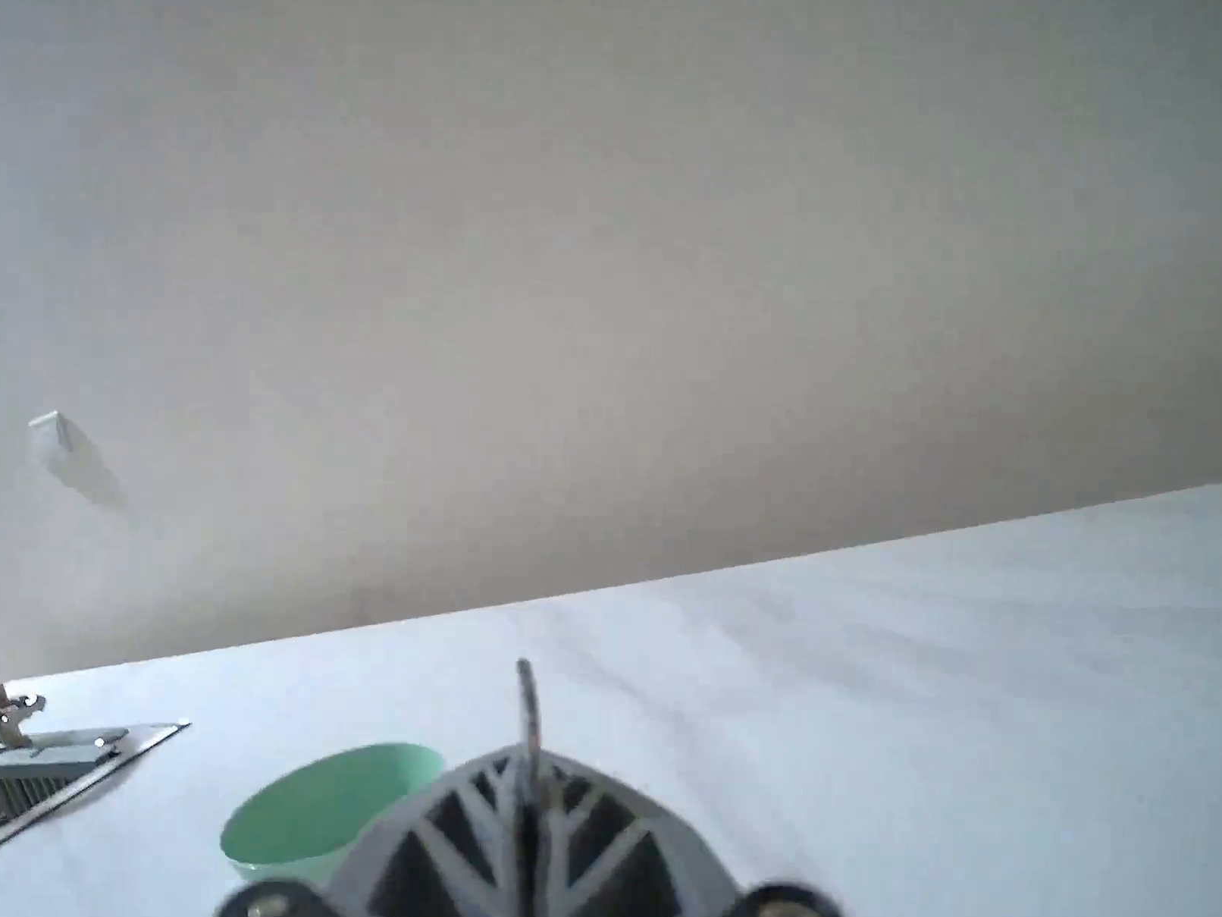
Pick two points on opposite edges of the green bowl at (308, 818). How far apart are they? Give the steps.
Physical size ≈ 10.4 cm
Opposite edges: (240, 869), (401, 742)
Size in pixels = √((401 - 240)² + (869 - 742)²) = 205 px
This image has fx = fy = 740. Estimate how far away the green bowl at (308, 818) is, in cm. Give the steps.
Distance from the camera = focal length × physical size / size in pixels = 740 × 10.4 / 205 = 37.5 cm
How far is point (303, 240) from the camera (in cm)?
94.5
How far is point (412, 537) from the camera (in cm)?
101.5
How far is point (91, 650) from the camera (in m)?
1.254
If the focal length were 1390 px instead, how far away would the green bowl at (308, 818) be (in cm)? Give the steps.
Distance from the camera = focal length × physical size / size in pixels = 1390 × 10.4 / 205 = 70.5 cm
